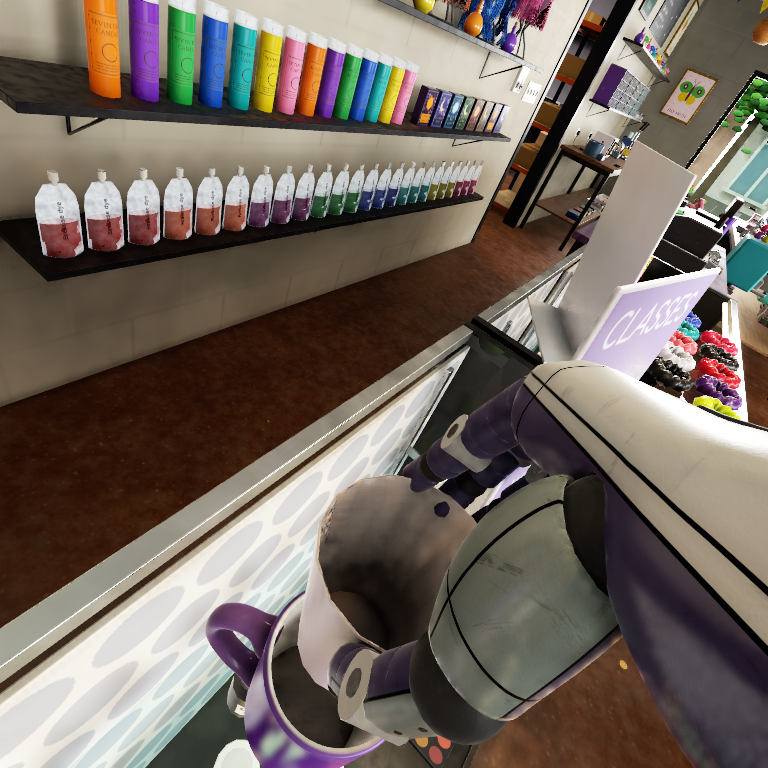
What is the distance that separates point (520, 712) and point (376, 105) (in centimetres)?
191.1

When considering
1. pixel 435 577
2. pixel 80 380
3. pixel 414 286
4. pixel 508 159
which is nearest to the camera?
pixel 435 577

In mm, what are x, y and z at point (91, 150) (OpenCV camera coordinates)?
(-780, -623, 1171)

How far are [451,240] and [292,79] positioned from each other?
2.497 m

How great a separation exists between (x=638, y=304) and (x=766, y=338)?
4798mm

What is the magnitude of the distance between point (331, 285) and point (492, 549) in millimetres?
2573

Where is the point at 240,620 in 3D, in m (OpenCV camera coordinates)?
(-0.077, 0.127, 0.235)

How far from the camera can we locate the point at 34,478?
4.204ft

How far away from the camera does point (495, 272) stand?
12.107 ft

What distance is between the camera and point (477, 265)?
3.672 metres

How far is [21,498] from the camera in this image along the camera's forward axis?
1.231 m

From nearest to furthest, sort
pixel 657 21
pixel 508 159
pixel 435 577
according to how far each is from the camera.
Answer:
pixel 435 577 → pixel 508 159 → pixel 657 21

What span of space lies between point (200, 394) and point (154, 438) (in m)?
0.262

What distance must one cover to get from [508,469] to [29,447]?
1.634 m

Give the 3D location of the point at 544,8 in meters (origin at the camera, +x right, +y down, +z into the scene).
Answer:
(0.791, -1.851, 2.163)

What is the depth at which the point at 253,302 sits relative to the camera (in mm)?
2091

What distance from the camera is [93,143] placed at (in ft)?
3.820

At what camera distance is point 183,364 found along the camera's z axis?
179.4 centimetres

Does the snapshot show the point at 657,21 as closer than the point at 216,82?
No

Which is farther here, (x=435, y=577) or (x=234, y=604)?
(x=234, y=604)

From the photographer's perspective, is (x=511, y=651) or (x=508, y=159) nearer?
(x=511, y=651)

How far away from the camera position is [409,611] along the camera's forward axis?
0.697ft

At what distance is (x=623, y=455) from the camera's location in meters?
0.073
